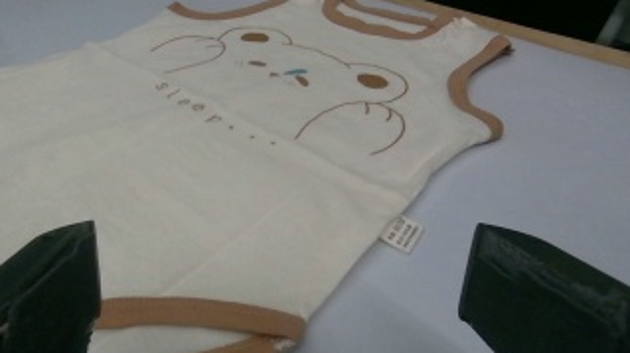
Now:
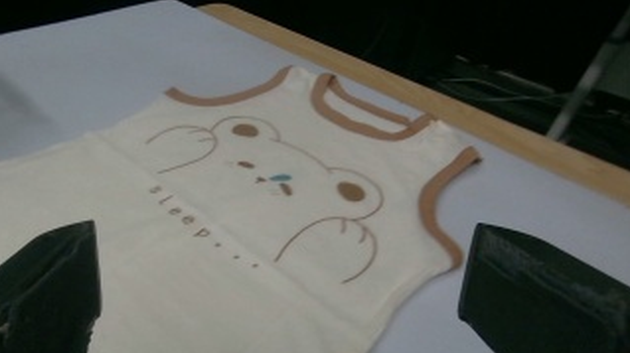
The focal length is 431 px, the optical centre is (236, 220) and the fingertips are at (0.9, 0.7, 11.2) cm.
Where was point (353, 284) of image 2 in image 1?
[382, 155]
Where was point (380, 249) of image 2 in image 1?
[409, 125]
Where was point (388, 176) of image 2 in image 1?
[411, 67]
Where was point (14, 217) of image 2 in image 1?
[11, 114]
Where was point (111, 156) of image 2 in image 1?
[114, 62]
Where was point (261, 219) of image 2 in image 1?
[277, 106]
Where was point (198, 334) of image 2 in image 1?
[214, 201]
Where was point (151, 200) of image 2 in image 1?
[157, 94]
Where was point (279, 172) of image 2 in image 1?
[293, 68]
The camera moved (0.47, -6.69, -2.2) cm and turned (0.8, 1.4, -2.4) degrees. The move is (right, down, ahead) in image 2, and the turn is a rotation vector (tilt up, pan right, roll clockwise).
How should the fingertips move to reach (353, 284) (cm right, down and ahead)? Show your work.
Same point in image 1: (382, 155)
Lens distortion: small
Without the rotation = (382, 155) rotated by (-0.8, -1.4, 2.4) degrees = (373, 168)
Disparity in y = 168 − 284 = -116 px
Pixels from centre = 168 − 220 = -52 px
Depth = (focal length × move down − pixels from centre × move ahead) / disparity = (431 × (-6.69) − (-52) × (-2.2)) / (-116) = (-2883.39 − 114.4) / (-116) = -2997.79 / (-116) = 25.8 cm
Right of the camera = (x − centre x) × depth / focal length = (353 − 236) × 25.8 / 431 = 7.0 cm
Down from the camera = (y − centre y) × depth / focal length = (284 − 220) × 25.8 / 431 = 3.8 cm
Offset = (right, down, depth) − fingertips = (7.0, 3.8, 25.8) − (0.9, 0.7, 11.2) = (6.1, 3.1, 14.6) cm
Would the fingertips close on that exact spot? no
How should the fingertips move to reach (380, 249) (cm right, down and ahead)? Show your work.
Same point in image 1: (409, 125)
Lens distortion: small
Without the rotation = (409, 125) rotated by (-0.8, -1.4, 2.4) degrees = (400, 139)
Disparity in y = 139 − 249 = -110 px
Pixels from centre = 139 − 220 = -81 px
Depth = (focal length × move down − pixels from centre × move ahead) / disparity = (431 × (-6.69) − (-81) × (-2.2)) / (-110) = (-2883.39 − 178.2) / (-110) = -3061.59 / (-110) = 27.8 cm
Right of the camera = (x − centre x) × depth / focal length = (380 − 236) × 27.8 / 431 = 9.3 cm
Down from the camera = (y − centre y) × depth / focal length = (249 − 220) × 27.8 / 431 = 1.9 cm
Offset = (right, down, depth) − fingertips = (9.3, 1.9, 27.8) − (0.9, 0.7, 11.2) = (8.4, 1.2, 16.6) cm
Would the fingertips close on that exact spot? no
